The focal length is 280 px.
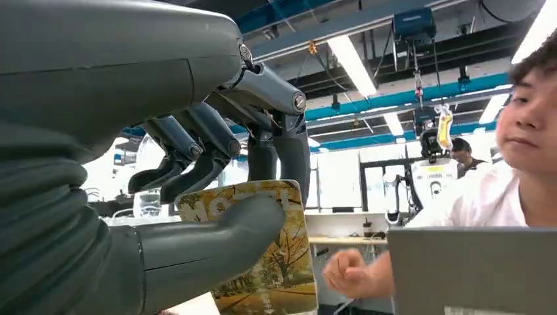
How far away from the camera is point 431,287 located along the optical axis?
24.6 cm

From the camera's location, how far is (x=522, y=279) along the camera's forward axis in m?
0.212

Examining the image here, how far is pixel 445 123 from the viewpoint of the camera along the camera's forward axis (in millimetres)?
1661

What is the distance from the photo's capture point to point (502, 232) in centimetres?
21.0

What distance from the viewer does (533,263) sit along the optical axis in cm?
20.6

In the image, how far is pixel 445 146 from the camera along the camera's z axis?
1691mm
